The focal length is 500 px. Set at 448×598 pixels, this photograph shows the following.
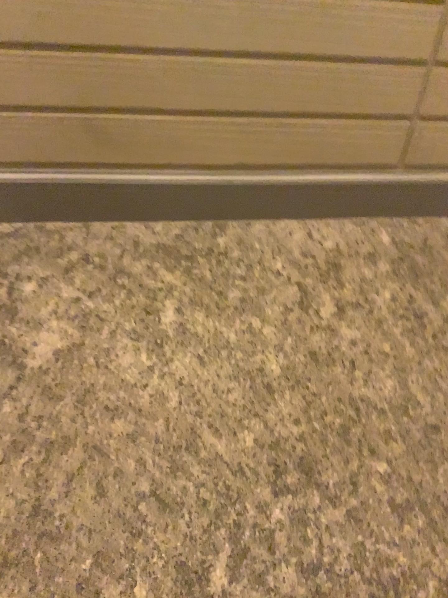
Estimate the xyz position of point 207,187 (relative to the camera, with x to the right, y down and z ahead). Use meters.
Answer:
(-0.09, -0.64, 2.99)

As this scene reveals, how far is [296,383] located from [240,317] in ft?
1.54

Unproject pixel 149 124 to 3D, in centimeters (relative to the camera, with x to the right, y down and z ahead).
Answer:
(-41, -93, 274)

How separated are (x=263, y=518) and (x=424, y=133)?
2434 mm

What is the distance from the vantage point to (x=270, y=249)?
9.59 ft

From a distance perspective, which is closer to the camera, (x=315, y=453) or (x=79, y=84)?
(x=315, y=453)

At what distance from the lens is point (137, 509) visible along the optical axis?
1.58m

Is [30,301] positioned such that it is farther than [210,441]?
Yes

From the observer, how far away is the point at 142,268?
8.77 feet

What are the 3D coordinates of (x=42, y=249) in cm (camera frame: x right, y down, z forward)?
(-101, -24, 275)

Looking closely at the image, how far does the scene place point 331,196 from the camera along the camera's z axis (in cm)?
313

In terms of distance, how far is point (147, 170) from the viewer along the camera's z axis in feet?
9.45

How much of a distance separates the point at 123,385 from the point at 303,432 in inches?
28.7

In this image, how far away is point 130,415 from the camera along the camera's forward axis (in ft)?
6.15

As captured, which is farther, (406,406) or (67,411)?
(406,406)

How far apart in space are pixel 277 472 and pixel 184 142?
1883 mm

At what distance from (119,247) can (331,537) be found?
187cm

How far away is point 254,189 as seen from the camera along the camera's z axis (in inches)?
120

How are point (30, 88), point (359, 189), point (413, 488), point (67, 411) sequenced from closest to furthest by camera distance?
point (413, 488) < point (67, 411) < point (30, 88) < point (359, 189)

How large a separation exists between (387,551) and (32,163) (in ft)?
8.22

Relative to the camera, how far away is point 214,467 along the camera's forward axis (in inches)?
68.0

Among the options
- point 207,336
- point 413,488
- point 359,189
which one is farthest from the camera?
point 359,189

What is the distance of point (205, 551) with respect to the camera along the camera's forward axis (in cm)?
149
